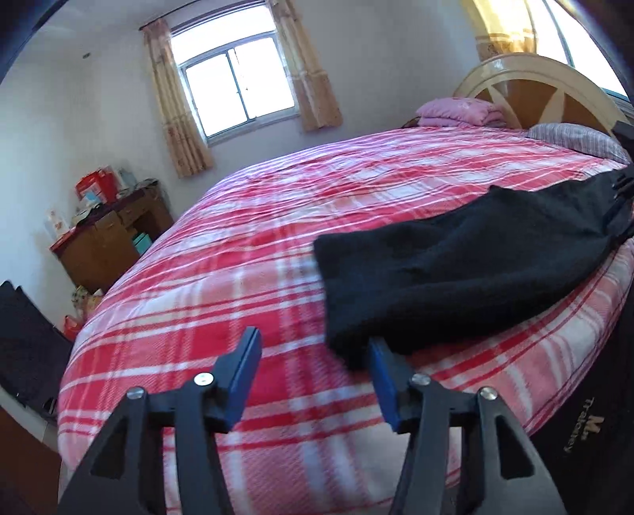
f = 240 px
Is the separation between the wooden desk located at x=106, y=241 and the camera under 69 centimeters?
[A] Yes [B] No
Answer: B
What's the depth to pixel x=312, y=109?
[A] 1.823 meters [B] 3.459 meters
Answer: A
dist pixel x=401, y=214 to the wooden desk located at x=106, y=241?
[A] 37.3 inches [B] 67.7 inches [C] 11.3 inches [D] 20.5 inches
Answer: B
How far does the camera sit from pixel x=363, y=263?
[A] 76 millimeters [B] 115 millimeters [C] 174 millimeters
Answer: C
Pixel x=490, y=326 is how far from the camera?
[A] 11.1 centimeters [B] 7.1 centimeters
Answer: A
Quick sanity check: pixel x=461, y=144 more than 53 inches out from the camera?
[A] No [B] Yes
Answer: A
